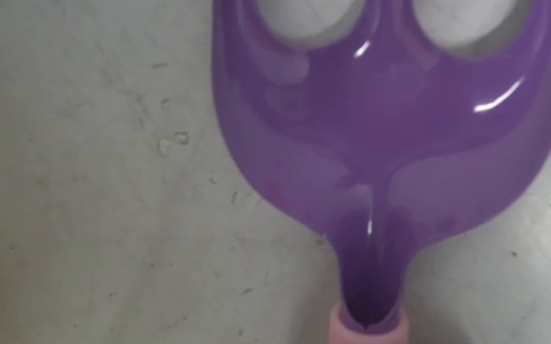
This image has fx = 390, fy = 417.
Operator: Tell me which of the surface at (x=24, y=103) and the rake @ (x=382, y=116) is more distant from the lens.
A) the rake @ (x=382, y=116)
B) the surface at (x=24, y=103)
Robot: B) the surface at (x=24, y=103)
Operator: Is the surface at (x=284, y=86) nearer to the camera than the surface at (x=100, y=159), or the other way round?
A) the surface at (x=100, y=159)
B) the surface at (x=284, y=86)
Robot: B) the surface at (x=284, y=86)
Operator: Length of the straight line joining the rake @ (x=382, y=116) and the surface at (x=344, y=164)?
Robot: 1.2cm
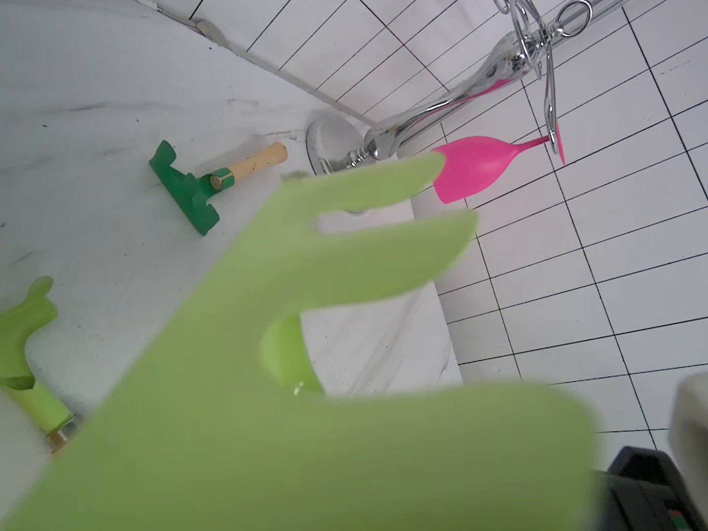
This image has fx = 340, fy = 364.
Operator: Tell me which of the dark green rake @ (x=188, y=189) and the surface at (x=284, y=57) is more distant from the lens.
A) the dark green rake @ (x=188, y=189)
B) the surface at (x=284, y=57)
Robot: B) the surface at (x=284, y=57)
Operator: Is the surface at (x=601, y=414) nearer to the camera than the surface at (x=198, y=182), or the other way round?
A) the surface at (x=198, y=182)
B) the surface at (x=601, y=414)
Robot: A) the surface at (x=198, y=182)
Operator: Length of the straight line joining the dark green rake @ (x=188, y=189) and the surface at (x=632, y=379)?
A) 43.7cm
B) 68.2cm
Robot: B) 68.2cm
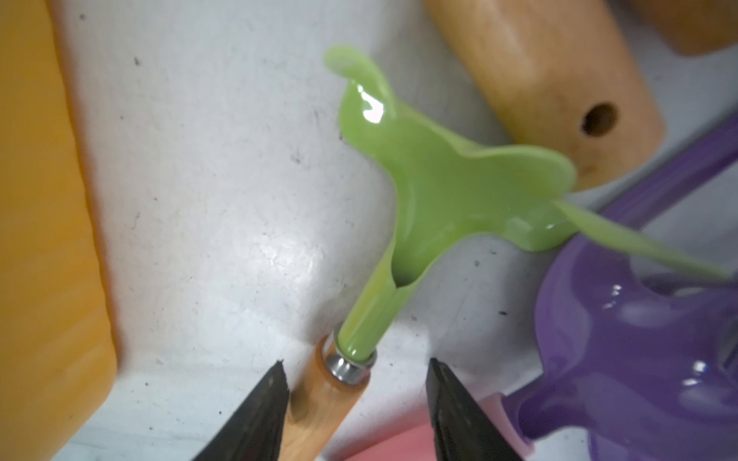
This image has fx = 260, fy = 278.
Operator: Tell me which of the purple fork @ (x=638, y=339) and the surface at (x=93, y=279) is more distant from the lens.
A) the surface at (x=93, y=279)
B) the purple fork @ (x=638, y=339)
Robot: A) the surface at (x=93, y=279)
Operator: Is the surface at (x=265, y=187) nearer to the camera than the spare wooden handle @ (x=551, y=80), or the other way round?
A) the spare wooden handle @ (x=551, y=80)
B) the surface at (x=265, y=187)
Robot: A) the spare wooden handle @ (x=551, y=80)
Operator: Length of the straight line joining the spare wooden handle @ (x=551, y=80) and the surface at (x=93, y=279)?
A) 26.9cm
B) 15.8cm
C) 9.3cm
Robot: B) 15.8cm
